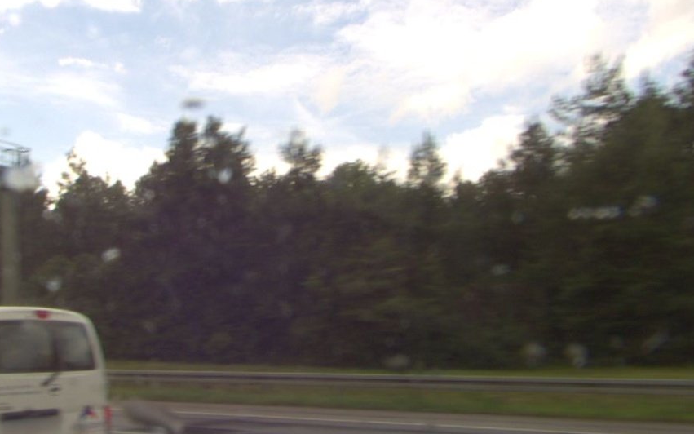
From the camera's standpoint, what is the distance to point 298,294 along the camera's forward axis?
32816mm

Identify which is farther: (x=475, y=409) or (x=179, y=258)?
(x=179, y=258)

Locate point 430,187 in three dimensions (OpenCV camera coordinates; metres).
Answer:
(3.42, -1.15, 35.94)

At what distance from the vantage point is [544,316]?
34.4 meters

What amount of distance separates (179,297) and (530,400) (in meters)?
17.0

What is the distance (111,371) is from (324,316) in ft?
75.3

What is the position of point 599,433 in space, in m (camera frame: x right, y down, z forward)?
(4.33, 3.63, 14.40)

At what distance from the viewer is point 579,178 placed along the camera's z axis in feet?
112

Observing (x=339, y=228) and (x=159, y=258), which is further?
(x=159, y=258)

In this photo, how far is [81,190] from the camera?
43.4 meters

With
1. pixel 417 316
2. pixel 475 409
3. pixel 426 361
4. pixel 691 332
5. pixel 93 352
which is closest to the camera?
pixel 93 352

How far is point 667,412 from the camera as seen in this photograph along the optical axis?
17.0m

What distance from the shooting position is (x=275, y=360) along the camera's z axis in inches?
1183

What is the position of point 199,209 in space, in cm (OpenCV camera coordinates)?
(-629, -38, 3394)

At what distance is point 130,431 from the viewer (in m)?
5.99

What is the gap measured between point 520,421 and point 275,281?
15444mm

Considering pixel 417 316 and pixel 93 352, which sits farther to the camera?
pixel 417 316

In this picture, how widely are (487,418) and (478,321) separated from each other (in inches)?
665

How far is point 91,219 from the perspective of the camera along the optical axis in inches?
1685

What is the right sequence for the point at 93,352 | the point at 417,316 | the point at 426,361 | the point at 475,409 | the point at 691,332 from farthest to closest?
1. the point at 691,332
2. the point at 426,361
3. the point at 417,316
4. the point at 475,409
5. the point at 93,352

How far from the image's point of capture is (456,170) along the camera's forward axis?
36.1 metres

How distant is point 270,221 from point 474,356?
31.0 feet

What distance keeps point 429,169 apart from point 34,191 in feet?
66.9
